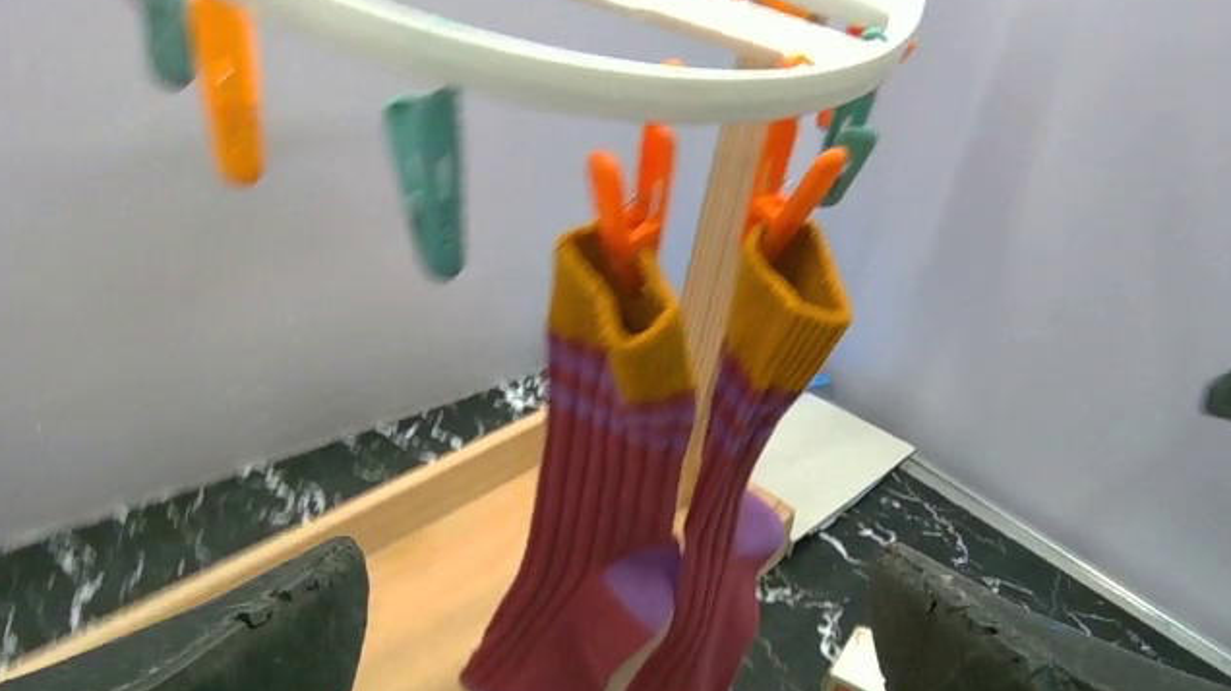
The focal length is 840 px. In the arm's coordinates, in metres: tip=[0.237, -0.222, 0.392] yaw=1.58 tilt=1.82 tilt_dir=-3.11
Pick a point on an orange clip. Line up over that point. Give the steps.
Orange clip: pixel (213, 30)
Going straight down, the gripper lands: below the picture
Error right in the picture ~ -0.131 m
Error up in the picture ~ 0.174 m
Picture right, in the arm's axes = (cos(yaw), sin(yaw)) = (cos(1.58), sin(1.58)) = (-0.009, 1.000)
Picture up, in the arm's axes = (-sin(yaw), cos(yaw)) = (-1.000, -0.009)
Move = error right * picture right + error up * picture up = -0.131 * (-0.009, 1.000) + 0.174 * (-1.000, -0.009) = (-0.173, -0.133) m
Goal = tip + move = (0.237, -0.222) + (-0.173, -0.133) = (0.064, -0.355) m
Distance to move = sqrt((-0.173)**2 + (-0.133)**2) = 0.218 m
Lined up before the move (within 0.02 m)? 0.218 >= 0.02, so no
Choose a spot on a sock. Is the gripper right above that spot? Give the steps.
Sock: pixel (790, 314)
Going straight down, the gripper lands: below the picture
Error right in the picture ~ 0.057 m
Error up in the picture ~ 0.139 m
Picture right, in the arm's axes = (cos(yaw), sin(yaw)) = (cos(1.58), sin(1.58)) = (-0.009, 1.000)
Picture up, in the arm's axes = (-sin(yaw), cos(yaw)) = (-1.000, -0.009)
Move = error right * picture right + error up * picture up = 0.057 * (-0.009, 1.000) + 0.139 * (-1.000, -0.009) = (-0.140, 0.056) m
Goal = tip + move = (0.237, -0.222) + (-0.140, 0.056) = (0.097, -0.166) m
Distance to move = sqrt((-0.140)**2 + 0.056**2) = 0.151 m
Lined up (within 0.02 m)? 0.151 >= 0.02, so no
